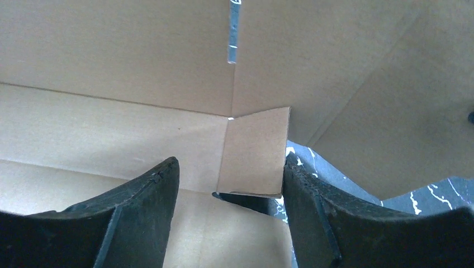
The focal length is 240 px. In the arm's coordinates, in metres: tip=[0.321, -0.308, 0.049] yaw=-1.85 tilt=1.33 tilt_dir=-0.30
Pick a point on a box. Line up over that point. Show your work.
Box: at (126, 95)
Spot straight below the gripper: (226, 174)
Error right in the picture ≈ -0.078 m
Error up in the picture ≈ 0.059 m
Picture right, in the arm's axes = (cos(yaw), sin(yaw)) = (cos(-1.85), sin(-1.85)) = (-0.276, -0.961)
Picture up, in the arm's axes = (-sin(yaw), cos(yaw)) = (0.961, -0.276)
Move = error right · picture right + error up · picture up = -0.078 · (-0.276, -0.961) + 0.059 · (0.961, -0.276) = (0.078, 0.059) m
Target = tip + move = (0.321, -0.308) + (0.078, 0.059) = (0.399, -0.249) m
Distance to move = √(0.078² + 0.059²) = 0.098 m
Lined up before moving (within 0.02 m)? 0.098 ≥ 0.02, so no
